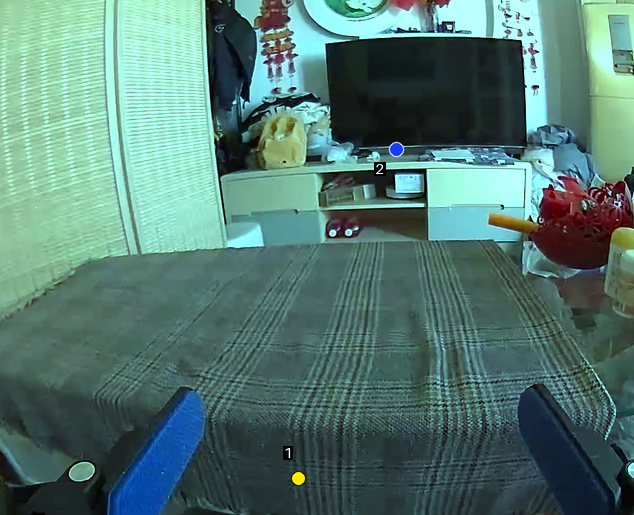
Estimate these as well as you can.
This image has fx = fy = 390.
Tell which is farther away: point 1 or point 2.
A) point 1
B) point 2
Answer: B
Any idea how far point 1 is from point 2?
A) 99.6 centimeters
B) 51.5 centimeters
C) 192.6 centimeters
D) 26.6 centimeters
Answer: C
